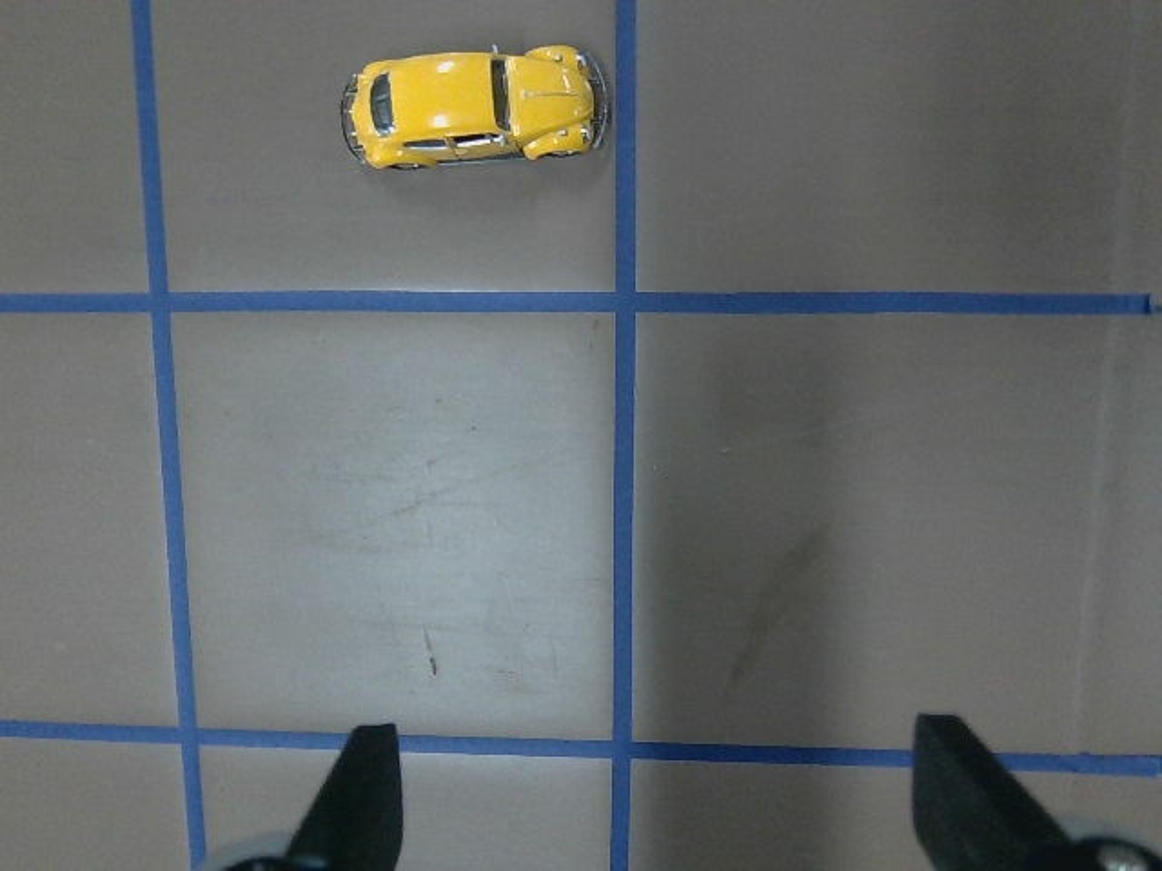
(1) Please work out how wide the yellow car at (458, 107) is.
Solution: 0.047 m
